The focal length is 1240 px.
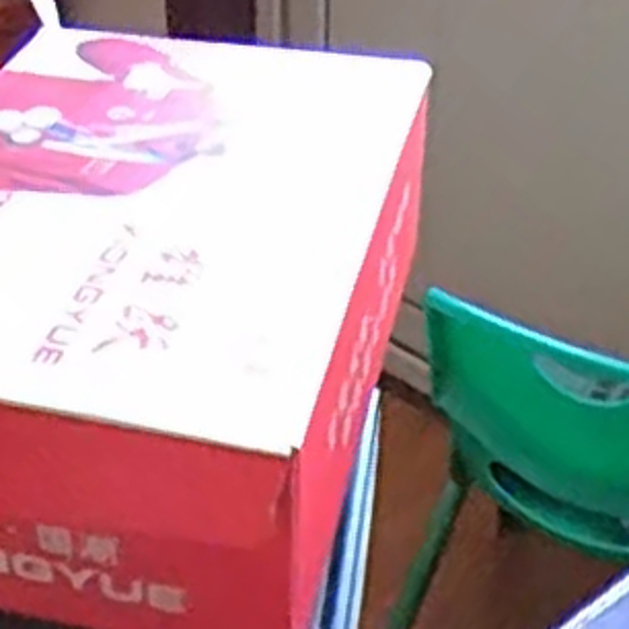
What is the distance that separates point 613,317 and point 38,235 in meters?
0.987

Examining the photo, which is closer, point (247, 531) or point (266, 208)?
point (247, 531)

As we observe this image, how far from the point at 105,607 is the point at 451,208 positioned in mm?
1003

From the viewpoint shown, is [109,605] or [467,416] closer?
[109,605]

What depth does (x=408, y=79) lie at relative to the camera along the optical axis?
664 millimetres

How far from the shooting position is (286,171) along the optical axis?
59.8 centimetres

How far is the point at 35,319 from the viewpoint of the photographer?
0.486m

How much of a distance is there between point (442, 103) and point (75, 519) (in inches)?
39.59

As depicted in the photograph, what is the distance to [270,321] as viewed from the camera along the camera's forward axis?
49.9 cm

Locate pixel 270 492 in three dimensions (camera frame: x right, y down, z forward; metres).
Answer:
(-0.016, 0.060, 0.434)

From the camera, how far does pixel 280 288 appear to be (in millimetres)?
520

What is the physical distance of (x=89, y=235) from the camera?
0.535 metres

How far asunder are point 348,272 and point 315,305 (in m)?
0.024

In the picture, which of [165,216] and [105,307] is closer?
[105,307]

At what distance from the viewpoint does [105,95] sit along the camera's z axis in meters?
0.654

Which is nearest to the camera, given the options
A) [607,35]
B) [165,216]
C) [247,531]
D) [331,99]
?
[247,531]

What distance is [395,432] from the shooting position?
145.7 centimetres

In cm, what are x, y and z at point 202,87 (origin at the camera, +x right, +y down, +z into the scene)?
(-6.1, -12.3, 66.7)

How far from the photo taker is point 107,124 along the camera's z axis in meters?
0.628

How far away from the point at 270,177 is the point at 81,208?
9.5 centimetres

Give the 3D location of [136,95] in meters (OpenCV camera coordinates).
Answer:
(-0.095, -0.117, 0.656)

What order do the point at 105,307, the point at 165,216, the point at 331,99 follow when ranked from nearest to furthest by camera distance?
the point at 105,307 < the point at 165,216 < the point at 331,99

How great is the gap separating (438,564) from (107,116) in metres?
0.864
